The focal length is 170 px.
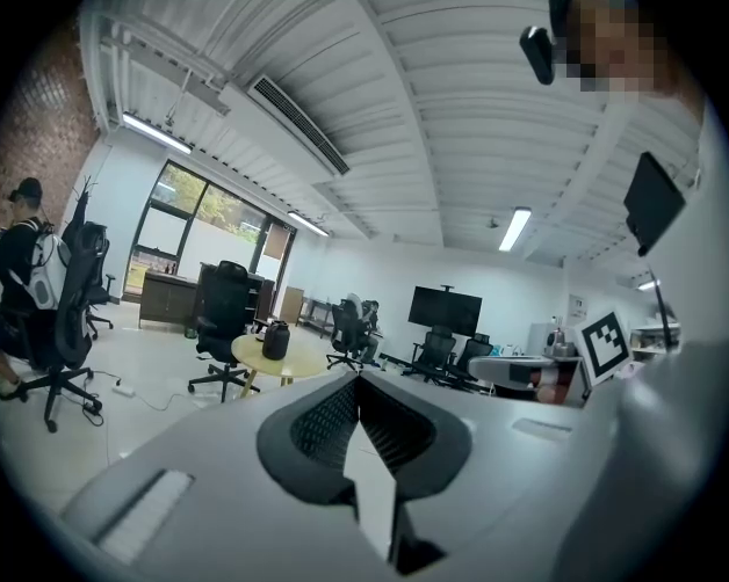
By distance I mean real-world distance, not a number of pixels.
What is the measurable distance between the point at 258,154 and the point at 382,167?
204.5 centimetres

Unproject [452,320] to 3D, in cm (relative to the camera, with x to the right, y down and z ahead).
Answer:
(157.0, 53.2, 293.1)

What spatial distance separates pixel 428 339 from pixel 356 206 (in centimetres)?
289.0

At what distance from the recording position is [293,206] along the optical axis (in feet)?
12.95

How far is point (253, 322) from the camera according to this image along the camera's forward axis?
2.93 meters

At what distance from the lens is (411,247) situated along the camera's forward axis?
4027mm

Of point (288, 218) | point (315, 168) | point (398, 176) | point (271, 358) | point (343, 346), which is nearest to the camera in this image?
point (271, 358)

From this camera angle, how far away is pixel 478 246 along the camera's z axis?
329.3 cm

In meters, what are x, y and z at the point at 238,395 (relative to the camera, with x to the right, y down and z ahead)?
(-1.175, 0.987, 1.283)

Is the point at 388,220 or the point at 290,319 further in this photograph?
the point at 290,319

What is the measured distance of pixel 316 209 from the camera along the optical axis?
3.86m

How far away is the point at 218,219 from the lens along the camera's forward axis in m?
2.97

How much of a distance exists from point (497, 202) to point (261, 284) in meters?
4.04

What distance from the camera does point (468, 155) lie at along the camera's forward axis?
148.5 cm

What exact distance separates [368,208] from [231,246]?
3.16 metres

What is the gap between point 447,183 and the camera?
6.676 ft

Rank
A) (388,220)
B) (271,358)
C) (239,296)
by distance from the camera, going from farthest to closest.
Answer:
(388,220), (239,296), (271,358)

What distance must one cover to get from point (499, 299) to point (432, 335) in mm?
1642

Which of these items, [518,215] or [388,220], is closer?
[518,215]

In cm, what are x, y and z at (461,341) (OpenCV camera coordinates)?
(193.6, 101.1, 317.8)

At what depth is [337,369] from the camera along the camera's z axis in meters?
2.68

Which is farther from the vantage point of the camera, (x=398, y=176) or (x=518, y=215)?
(x=398, y=176)

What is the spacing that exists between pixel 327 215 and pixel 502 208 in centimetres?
332.9
